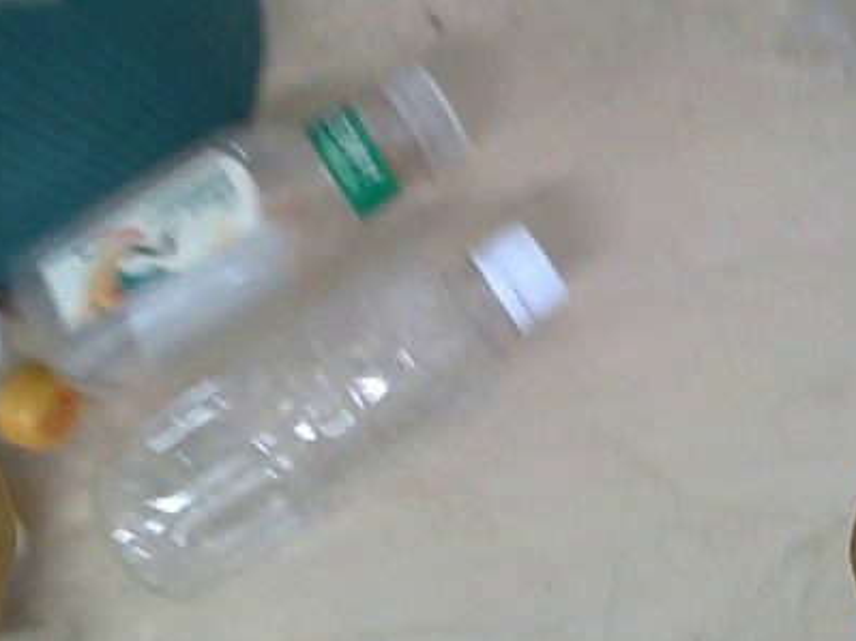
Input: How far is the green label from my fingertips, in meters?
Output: 0.215
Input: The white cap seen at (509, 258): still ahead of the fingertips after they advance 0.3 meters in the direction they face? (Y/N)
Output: N
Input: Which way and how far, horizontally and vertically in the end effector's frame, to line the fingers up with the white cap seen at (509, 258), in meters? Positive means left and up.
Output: -0.024, -0.067
